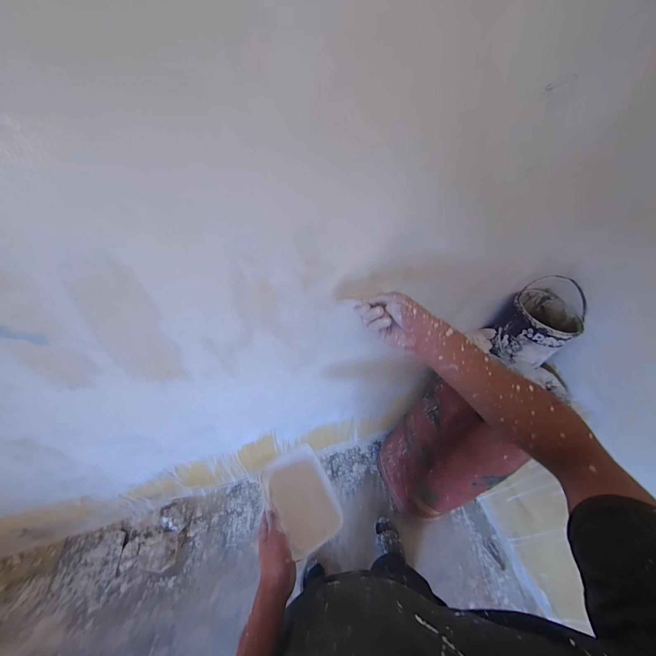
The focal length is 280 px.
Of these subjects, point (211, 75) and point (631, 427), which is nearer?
point (211, 75)

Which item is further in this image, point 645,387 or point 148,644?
point 148,644

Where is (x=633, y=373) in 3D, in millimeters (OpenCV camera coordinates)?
(849, 126, 774)

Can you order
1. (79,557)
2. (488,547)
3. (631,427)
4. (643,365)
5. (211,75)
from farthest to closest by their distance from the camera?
(488,547), (79,557), (631,427), (643,365), (211,75)

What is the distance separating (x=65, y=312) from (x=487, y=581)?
5.604ft

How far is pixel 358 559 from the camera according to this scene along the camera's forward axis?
3.768 ft

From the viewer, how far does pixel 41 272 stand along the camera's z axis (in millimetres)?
436

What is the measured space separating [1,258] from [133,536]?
1232 mm

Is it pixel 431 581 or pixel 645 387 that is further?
pixel 431 581

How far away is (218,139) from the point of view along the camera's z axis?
1.624ft

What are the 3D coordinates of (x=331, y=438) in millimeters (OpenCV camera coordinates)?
(14, 506, 1270)

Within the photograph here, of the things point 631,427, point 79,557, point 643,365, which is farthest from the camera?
point 79,557

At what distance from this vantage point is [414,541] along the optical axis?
121.7 centimetres

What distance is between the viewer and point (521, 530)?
46.36 inches

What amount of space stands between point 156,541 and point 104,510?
25.8 cm

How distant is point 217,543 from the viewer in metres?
1.16

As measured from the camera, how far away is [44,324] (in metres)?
0.48

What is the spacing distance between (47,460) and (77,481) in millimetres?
142

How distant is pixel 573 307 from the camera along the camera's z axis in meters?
0.82

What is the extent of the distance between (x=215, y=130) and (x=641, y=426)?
1.37 m

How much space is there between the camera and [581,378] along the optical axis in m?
0.94

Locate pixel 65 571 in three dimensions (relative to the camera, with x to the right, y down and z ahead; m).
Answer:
(-0.990, 0.916, 1.050)

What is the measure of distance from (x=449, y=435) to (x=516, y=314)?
16.77 inches
